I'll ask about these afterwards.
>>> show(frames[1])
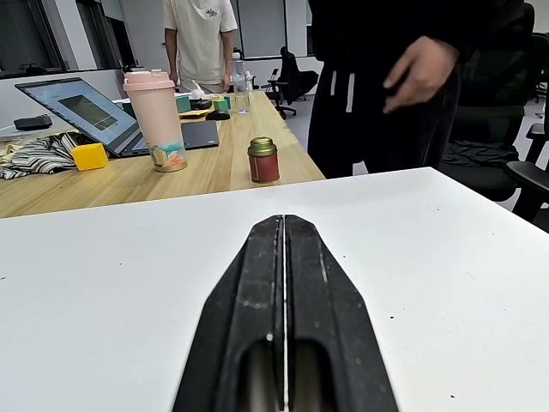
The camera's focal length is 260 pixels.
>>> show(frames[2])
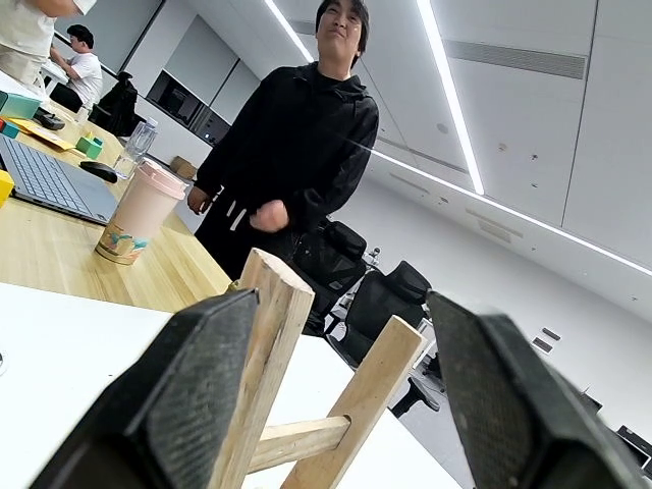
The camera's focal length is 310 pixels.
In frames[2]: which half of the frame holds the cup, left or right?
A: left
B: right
A: left
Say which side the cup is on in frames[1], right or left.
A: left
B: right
A: left
